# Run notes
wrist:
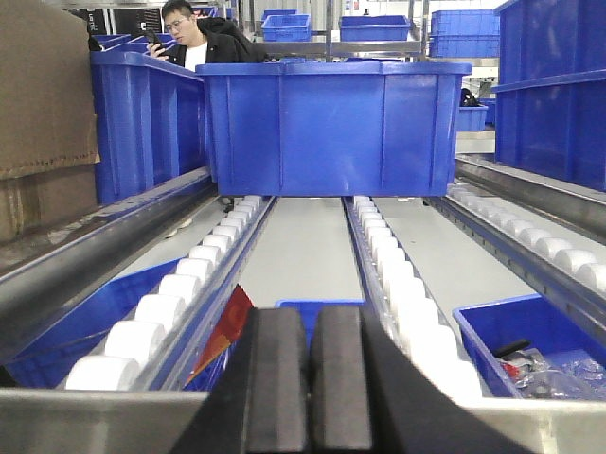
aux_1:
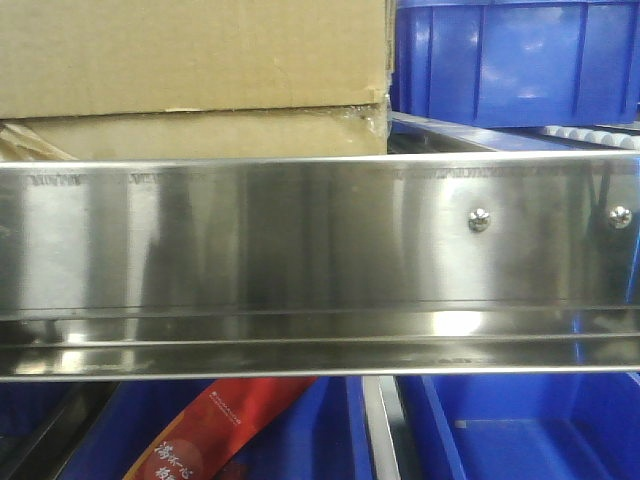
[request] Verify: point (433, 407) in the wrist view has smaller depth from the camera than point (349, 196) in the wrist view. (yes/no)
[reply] Yes
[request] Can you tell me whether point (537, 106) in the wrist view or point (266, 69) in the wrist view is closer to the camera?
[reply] point (266, 69) in the wrist view
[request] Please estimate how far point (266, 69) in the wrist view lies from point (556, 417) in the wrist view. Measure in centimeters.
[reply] 51.8
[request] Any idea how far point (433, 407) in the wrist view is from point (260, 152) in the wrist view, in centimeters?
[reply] 57.4
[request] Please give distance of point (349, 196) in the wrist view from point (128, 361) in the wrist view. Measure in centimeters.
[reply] 45.0
